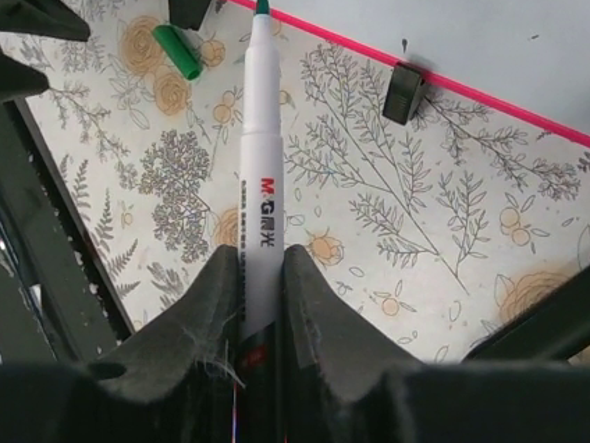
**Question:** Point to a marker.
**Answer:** (262,163)

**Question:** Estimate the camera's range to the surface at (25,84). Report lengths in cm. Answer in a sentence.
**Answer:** The surface at (25,84) sits about 33.5 centimeters away.

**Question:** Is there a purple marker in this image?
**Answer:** no

